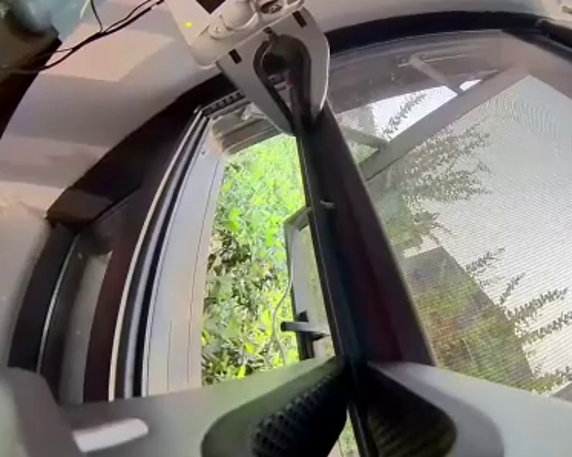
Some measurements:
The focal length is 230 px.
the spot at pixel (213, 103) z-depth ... 42.0 centimetres
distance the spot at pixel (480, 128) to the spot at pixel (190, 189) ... 55.9 centimetres
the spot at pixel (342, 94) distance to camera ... 42.8 centimetres
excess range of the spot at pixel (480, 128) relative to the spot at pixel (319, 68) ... 15.4 centimetres
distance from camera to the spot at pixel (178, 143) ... 34.9 centimetres
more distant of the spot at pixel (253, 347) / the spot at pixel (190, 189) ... the spot at pixel (253, 347)
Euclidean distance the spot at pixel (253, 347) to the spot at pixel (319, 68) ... 54.6 centimetres
